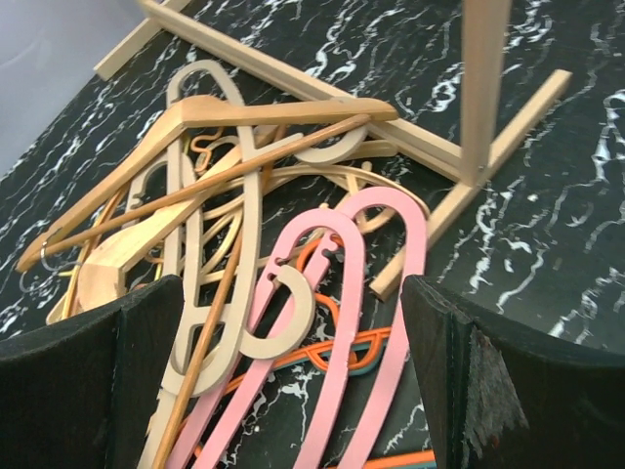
The camera is separated from pixel (x=233, y=238) by 40.5 centimeters.
The depth at pixel (x=246, y=423) is 33.1 centimeters.
The camera's distance to pixel (x=39, y=71) is greater than its distance to pixel (x=139, y=338) by 50.2 centimeters.
The depth at pixel (x=449, y=300) is 11.1 centimeters.
